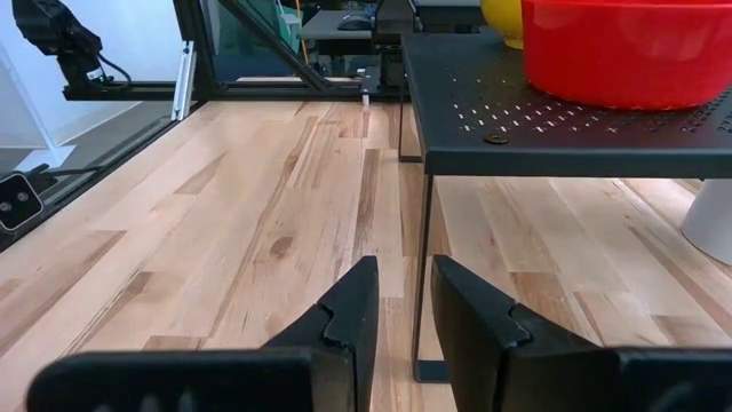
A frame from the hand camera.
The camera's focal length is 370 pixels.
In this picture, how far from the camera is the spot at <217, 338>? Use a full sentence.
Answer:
The z-distance from the camera to the spot at <217, 338> is 10.1 in.
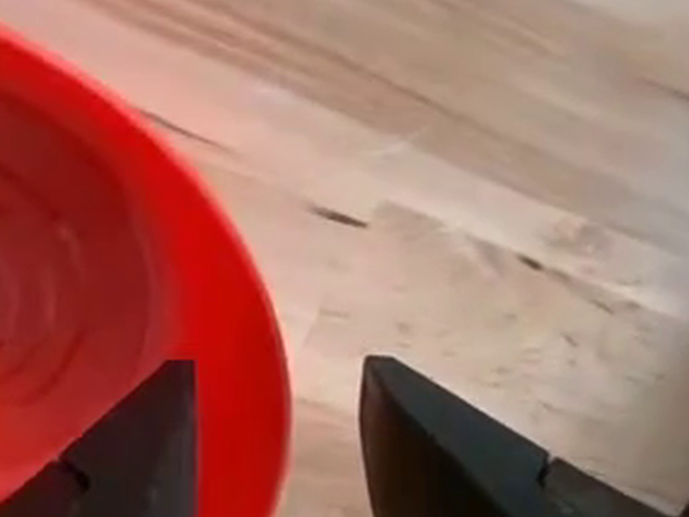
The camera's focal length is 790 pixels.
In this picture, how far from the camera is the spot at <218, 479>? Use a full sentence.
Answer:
The z-distance from the camera to the spot at <218, 479> is 5.0 in.
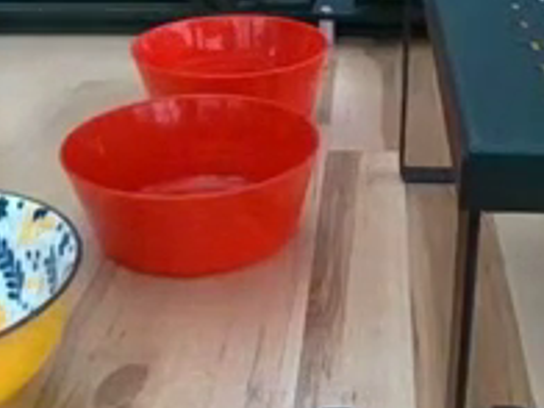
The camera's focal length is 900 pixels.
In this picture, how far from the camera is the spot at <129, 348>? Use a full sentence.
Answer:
The z-distance from the camera to the spot at <129, 348> is 14.3 in.
